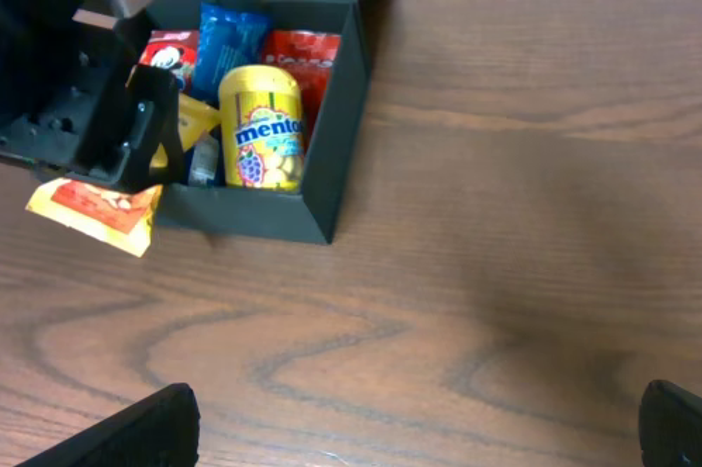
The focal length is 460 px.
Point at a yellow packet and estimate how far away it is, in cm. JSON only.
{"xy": [111, 215], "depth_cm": 27.3}
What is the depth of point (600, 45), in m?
0.428
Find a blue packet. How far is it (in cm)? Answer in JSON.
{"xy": [234, 30], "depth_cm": 36.5}
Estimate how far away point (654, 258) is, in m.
0.339
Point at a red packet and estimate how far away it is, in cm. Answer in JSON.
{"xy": [301, 51], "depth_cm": 38.4}
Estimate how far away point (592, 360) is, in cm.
31.2
